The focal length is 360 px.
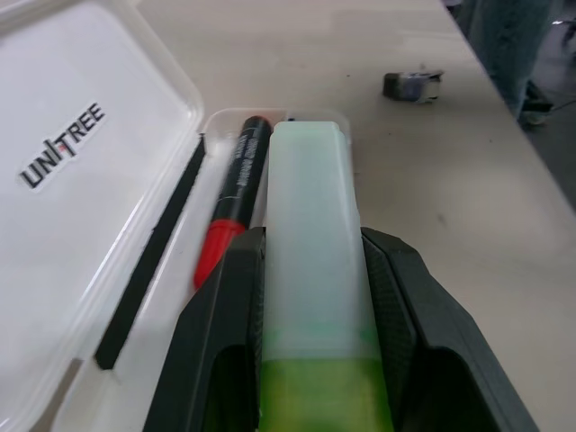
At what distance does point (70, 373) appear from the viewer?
10.4 centimetres

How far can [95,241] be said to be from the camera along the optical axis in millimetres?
129

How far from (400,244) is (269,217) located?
0.120 feet

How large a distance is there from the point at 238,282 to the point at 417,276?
0.118 feet

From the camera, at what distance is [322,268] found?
0.088 m

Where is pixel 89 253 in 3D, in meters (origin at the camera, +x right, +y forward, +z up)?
(-0.070, 0.125, -0.013)

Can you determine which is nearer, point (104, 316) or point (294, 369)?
point (294, 369)

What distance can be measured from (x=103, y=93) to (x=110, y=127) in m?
0.017

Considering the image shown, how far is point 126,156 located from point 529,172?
216 millimetres

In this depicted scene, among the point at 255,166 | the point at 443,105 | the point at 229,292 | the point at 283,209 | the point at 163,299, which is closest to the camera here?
the point at 229,292

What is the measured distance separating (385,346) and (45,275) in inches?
4.06

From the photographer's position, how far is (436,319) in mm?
62

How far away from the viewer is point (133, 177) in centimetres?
15.9

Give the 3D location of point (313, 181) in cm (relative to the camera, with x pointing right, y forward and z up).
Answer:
(0.8, 10.9, 1.1)

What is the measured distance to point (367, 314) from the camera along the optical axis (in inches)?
3.12

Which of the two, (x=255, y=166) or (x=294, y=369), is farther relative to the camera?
(x=255, y=166)

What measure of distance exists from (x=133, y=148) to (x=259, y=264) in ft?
0.376

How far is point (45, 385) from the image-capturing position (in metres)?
0.097

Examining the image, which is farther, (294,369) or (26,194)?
(26,194)

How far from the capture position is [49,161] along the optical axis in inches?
4.94

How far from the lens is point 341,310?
0.262 feet

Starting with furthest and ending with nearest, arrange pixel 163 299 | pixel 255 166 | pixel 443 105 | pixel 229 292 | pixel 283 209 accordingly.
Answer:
pixel 443 105 > pixel 255 166 > pixel 163 299 > pixel 283 209 > pixel 229 292

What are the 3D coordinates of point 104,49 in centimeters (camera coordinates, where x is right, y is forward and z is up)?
(-8.7, 16.8, 8.1)
